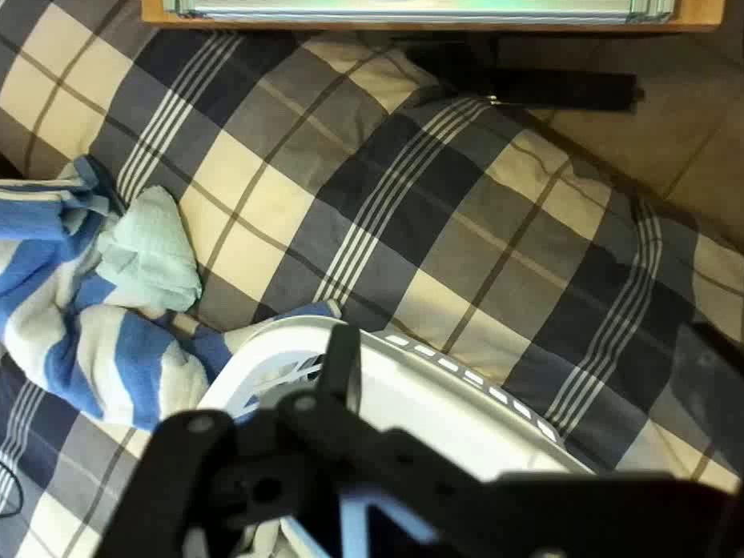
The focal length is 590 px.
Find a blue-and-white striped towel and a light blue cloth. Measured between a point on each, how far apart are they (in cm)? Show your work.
Blue-and-white striped towel: at (98, 351), depth ≈ 74.7 cm
Light blue cloth: at (148, 262), depth ≈ 74.0 cm
Offset across the image ≈ 13.0 cm
Depth offset = 74.7 - 74.0 = 0.7 cm
Straight-line distance = √(offset across the image² + depth offset²) = √(13.0² + 0.7²) = 13.0 cm
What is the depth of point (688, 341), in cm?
15.5
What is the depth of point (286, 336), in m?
0.496
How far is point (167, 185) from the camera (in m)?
0.771
